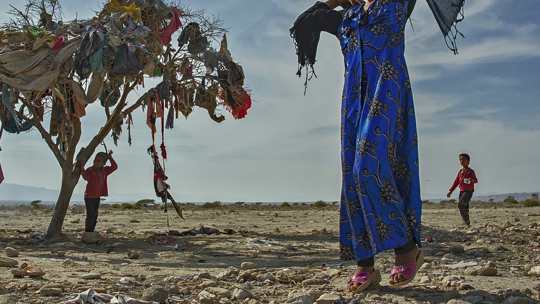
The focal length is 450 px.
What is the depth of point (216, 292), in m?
3.232
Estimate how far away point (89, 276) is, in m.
4.273
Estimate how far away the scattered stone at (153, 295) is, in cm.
302.7
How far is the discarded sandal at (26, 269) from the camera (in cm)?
435.9
